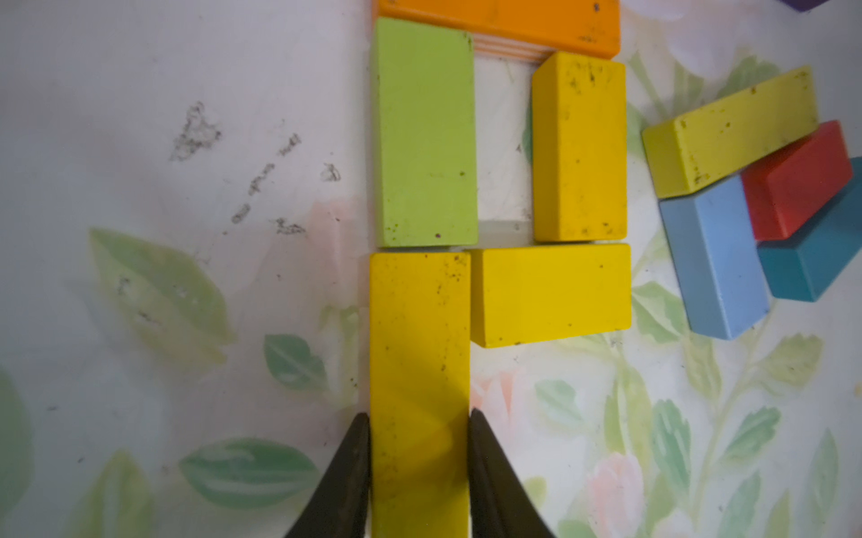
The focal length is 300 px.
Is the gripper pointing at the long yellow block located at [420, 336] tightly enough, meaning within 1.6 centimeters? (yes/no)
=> no
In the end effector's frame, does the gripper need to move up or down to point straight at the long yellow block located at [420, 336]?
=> Move the gripper up.
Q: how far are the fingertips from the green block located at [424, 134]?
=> 8.5 centimeters.
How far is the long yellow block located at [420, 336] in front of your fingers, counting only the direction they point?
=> 0.6 centimeters ahead.
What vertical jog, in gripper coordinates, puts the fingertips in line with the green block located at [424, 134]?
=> It's 7.9 centimeters up.
